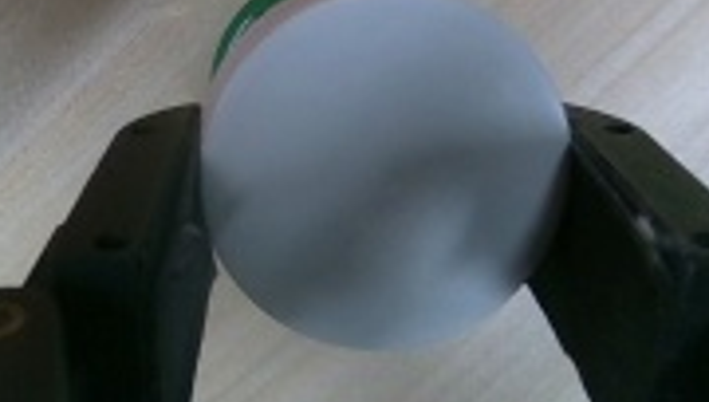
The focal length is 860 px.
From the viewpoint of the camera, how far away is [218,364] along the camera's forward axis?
163 mm

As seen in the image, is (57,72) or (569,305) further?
(57,72)

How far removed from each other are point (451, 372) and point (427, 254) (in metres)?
0.084

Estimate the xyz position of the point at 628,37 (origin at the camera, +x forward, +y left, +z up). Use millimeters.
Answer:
(157, -49, 30)

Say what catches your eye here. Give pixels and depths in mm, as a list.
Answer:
- small round bottle (384, 163): 92 mm

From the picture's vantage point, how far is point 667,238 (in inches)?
3.04

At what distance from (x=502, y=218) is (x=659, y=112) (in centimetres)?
8.2

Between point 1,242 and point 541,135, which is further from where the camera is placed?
point 1,242

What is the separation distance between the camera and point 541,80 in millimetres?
92

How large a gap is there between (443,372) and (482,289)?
0.080 m

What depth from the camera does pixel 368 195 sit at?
0.092 meters

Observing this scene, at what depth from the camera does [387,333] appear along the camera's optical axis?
0.315ft

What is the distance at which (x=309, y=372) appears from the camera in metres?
0.167

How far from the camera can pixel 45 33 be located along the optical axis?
138 millimetres

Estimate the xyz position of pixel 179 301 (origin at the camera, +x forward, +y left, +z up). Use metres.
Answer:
(0.083, 0.017, -0.010)

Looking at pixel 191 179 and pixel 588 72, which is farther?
pixel 588 72

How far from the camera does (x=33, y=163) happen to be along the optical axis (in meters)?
0.144
